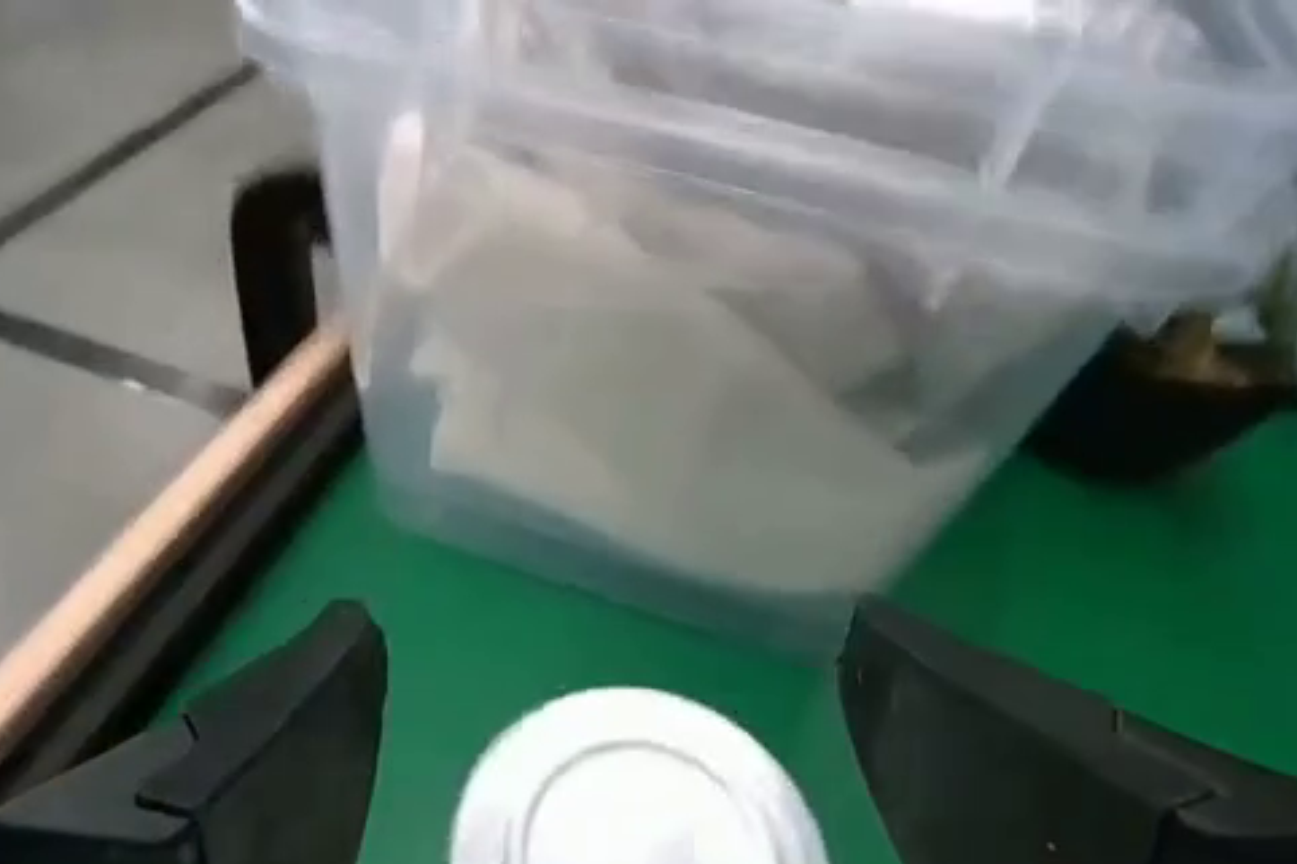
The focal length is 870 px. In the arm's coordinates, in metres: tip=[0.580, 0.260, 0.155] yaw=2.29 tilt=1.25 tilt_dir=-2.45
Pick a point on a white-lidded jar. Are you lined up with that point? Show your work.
White-lidded jar: pixel (636, 827)
Spot straight below the gripper: (601, 695)
Offset right in the picture ≈ 0.004 m
Offset up in the picture ≈ -0.017 m
Picture right, in the arm's axes = (cos(yaw), sin(yaw)) = (cos(2.29), sin(2.29)) = (-0.659, 0.752)
Picture up, in the arm's axes = (-sin(yaw), cos(yaw)) = (-0.752, -0.659)
Move = offset right × picture right + offset up × picture up = 0.004 × (-0.659, 0.752) + (-0.017) × (-0.752, -0.659) = (0.010, 0.014) m
Target = tip + move = (0.580, 0.260) + (0.010, 0.014) = (0.590, 0.274) m
Length of the move = √(0.010² + 0.014²) = 0.017 m
Lined up (within 0.02 m)? 0.017 < 0.02, so yes
